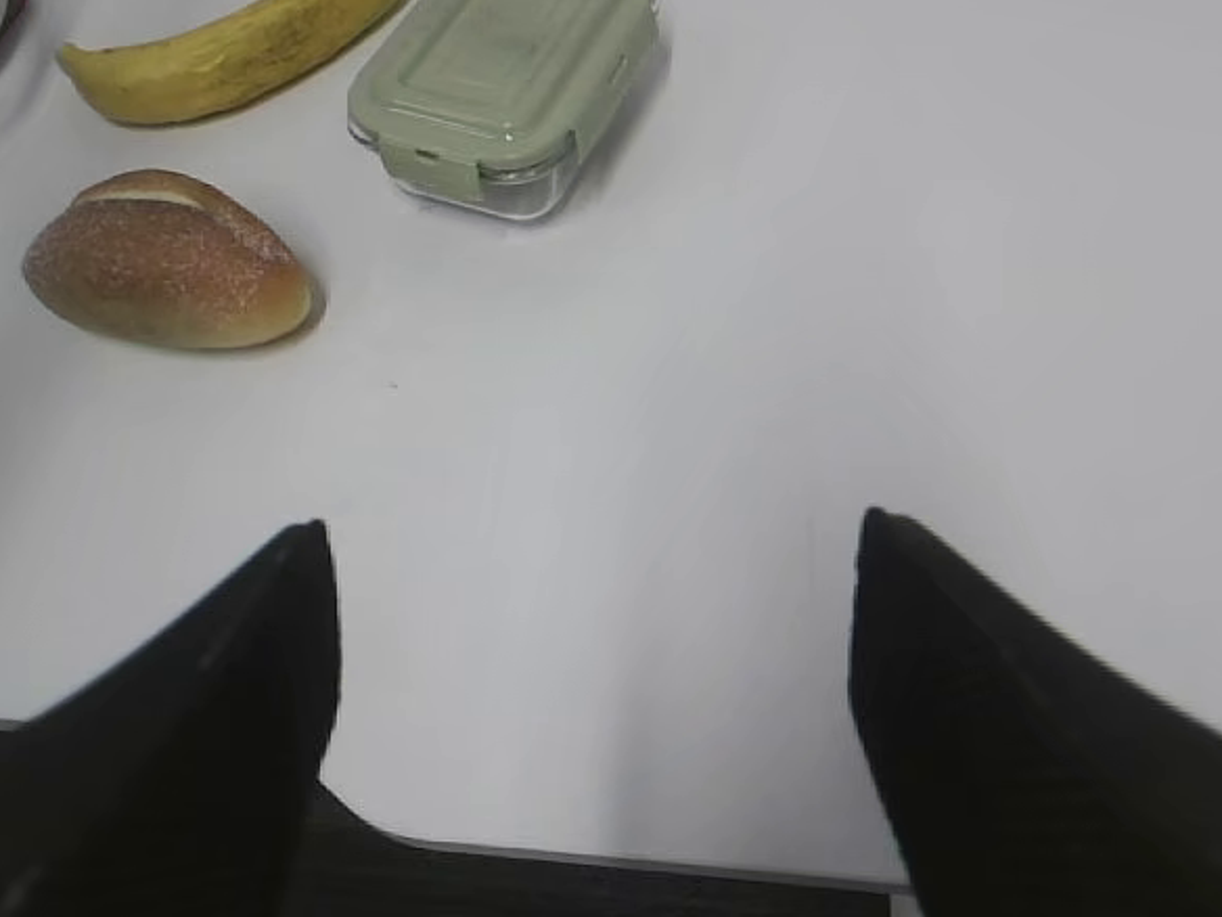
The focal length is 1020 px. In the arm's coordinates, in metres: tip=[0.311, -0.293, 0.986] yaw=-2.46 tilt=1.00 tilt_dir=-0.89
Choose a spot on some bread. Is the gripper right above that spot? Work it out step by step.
Bread: at (164, 258)
Spot straight below the gripper: (579, 868)
Offset right in the picture ≈ -0.155 m
Offset up in the picture ≈ 0.204 m
Picture right, in the arm's axes = (cos(yaw), sin(yaw)) = (cos(-2.46), sin(-2.46)) = (-0.777, -0.630)
Picture up, in the arm's axes = (-sin(yaw), cos(yaw)) = (0.630, -0.777)
Move = offset right · picture right + offset up · picture up = -0.155 · (-0.777, -0.630) + 0.204 · (0.630, -0.777) = (0.249, -0.061) m
New position = tip + move = (0.311, -0.293) + (0.249, -0.061) = (0.560, -0.354) m
Distance to move = √(0.249² + (-0.061)²) = 0.256 m
Lined up (within 0.02 m)? 0.256 ≥ 0.02, so no
